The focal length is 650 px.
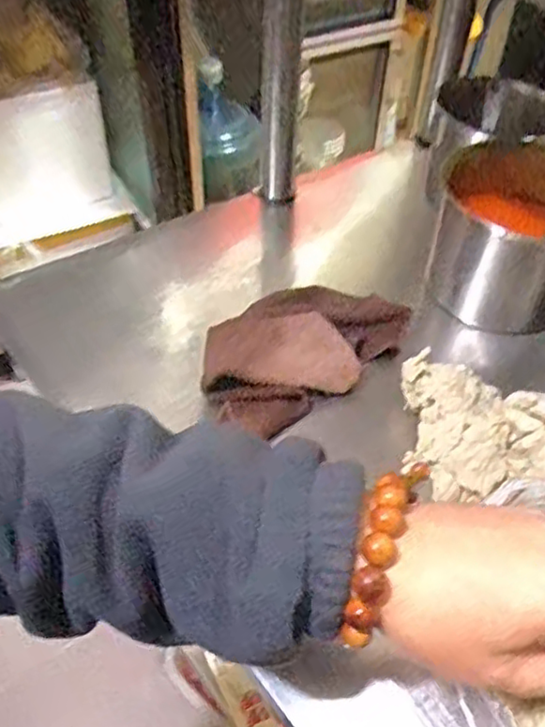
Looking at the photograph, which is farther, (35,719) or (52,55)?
(52,55)

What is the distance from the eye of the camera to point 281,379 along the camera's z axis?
52.3 cm

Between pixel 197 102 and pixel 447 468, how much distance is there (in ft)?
4.745

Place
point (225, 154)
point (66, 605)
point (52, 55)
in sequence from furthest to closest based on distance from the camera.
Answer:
point (225, 154)
point (52, 55)
point (66, 605)

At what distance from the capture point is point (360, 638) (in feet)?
0.888

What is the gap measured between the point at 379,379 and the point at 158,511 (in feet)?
1.049

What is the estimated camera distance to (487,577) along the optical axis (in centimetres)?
26.4

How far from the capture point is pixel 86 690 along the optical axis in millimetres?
1073

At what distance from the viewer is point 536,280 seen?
58.3 centimetres

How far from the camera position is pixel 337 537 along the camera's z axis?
270 mm

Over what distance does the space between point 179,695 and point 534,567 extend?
987mm

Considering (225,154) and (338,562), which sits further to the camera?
(225,154)

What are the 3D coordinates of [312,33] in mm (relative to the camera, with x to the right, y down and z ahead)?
(118, -840, 1925)

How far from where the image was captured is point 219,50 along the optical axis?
166.3 centimetres

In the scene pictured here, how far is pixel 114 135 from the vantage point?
5.650ft

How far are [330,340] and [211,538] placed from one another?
0.306m

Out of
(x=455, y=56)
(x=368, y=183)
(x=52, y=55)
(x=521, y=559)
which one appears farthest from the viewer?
(x=52, y=55)

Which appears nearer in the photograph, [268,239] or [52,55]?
[268,239]

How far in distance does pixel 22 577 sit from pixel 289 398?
270mm

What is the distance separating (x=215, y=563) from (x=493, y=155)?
21.71 inches

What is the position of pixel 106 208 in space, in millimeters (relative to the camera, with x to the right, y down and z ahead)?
(-435, -388, 1900)

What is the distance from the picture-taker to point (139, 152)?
5.931 feet

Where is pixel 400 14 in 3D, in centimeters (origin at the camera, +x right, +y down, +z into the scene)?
(36.5, -93.4, 201.2)
